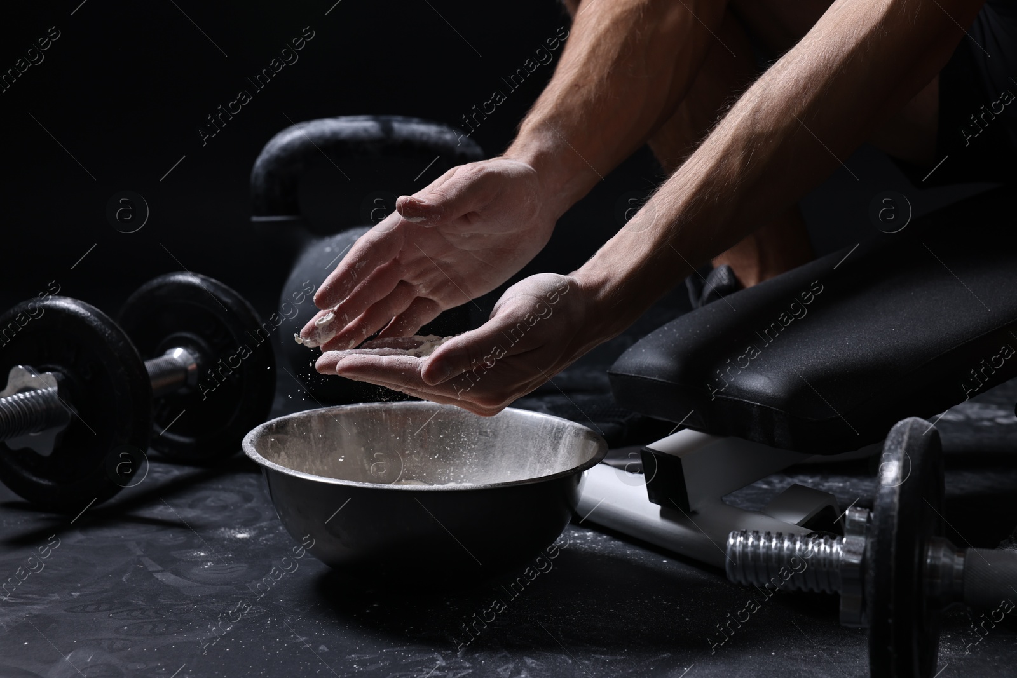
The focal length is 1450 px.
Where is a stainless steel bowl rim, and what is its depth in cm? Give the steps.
Pixel: (415, 489)
Edge pixels: (241, 443), (604, 455)
Apparent span = √((604 - 241)² + (455 - 443)²) = 363 px
Physical span ≈ 24.4 cm
Depth = focal length · physical span / apparent span = 1450 · 24.4 / 363 = 97.5 cm
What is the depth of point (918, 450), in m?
0.771
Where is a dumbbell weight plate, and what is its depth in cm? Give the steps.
Pixel: (218, 356)
Edge pixels: (181, 272), (228, 455)
Apparent span = √((228 - 181)² + (455 - 272)²) = 189 px
Physical span ≈ 16.9 cm
Depth = focal length · physical span / apparent span = 1450 · 16.9 / 189 = 129.7 cm
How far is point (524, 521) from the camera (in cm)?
95.2
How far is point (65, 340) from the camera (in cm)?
116.0
